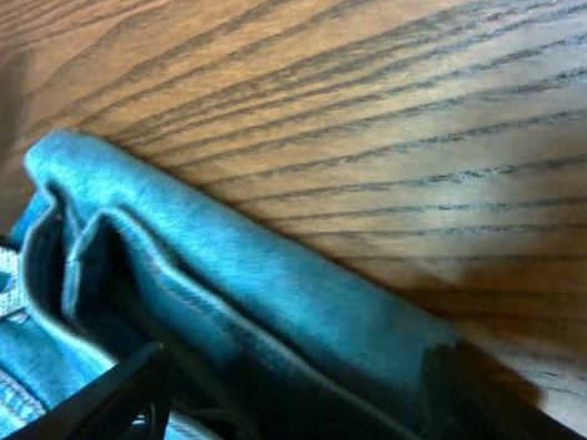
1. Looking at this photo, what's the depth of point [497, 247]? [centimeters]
I'd estimate 10.5 centimeters.
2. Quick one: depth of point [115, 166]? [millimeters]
Maybe 159 millimeters.
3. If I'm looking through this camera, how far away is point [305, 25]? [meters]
The depth is 0.123 meters.
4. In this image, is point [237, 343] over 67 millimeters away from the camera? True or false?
True.
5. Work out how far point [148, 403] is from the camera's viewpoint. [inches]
3.2 inches.
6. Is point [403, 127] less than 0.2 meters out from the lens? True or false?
True.
